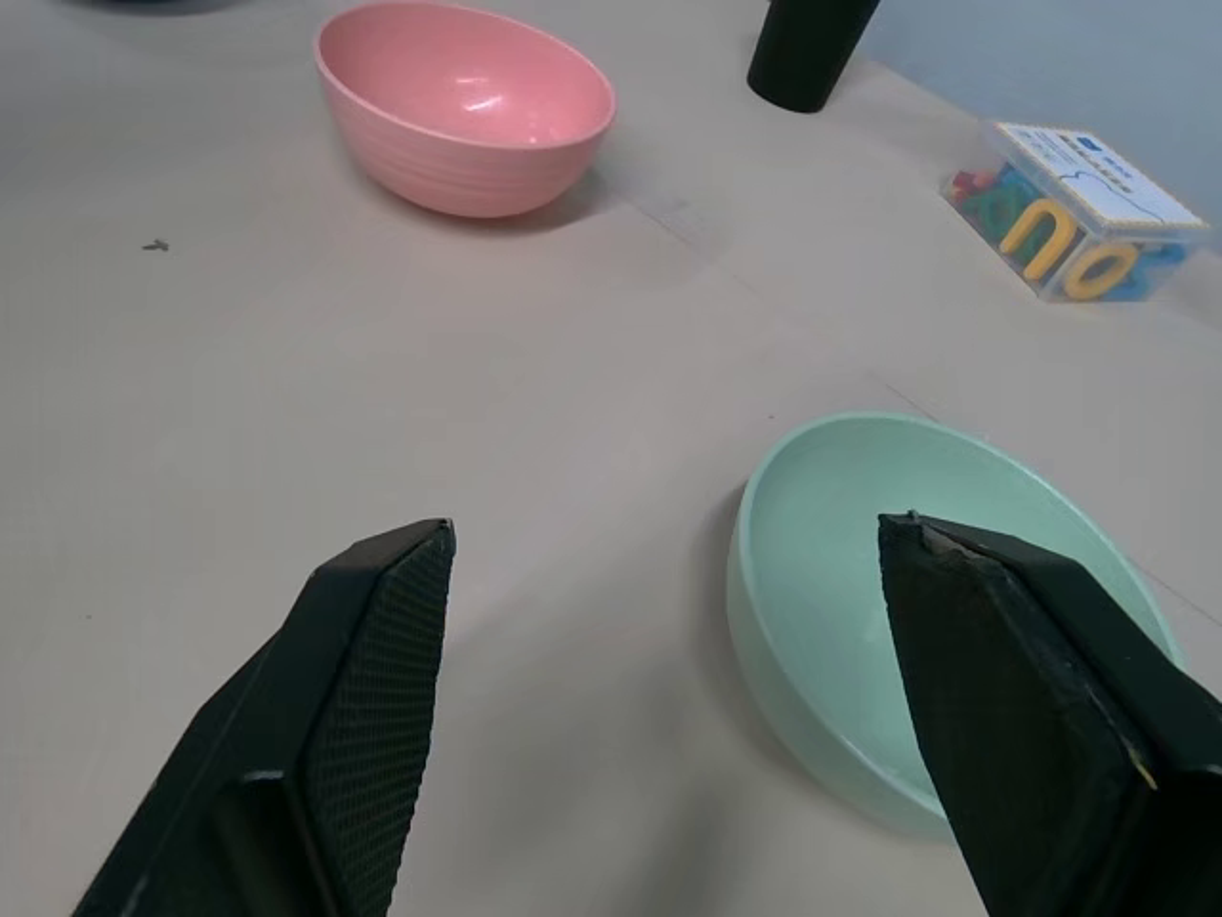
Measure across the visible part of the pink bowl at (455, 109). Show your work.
Real span ≈ 11.0 cm
Opposite edges: (324, 77), (596, 145)
Apparent span = √((596 − 324)² + (145 − 77)²) = 280 px
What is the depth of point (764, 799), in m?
0.203
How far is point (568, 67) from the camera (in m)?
0.362
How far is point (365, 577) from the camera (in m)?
0.076
